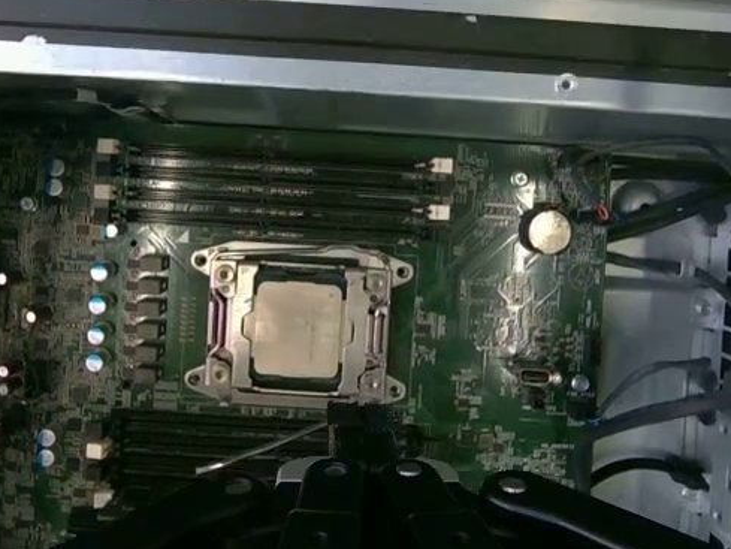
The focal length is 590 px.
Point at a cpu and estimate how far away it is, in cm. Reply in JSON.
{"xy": [299, 332], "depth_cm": 27.1}
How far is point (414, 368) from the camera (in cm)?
28.0
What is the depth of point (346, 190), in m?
0.278
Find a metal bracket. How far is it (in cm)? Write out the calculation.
Position in the image: (216, 338)
Endpoints: (294, 405), (303, 244)
Apparent size = √((303 - 294)² + (405 - 244)²) = 161 px
Actual size ≈ 7.6 cm
Depth = focal length · actual size / apparent size = 590 · 7.6 / 161 = 27.9 cm
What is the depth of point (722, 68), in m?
0.130
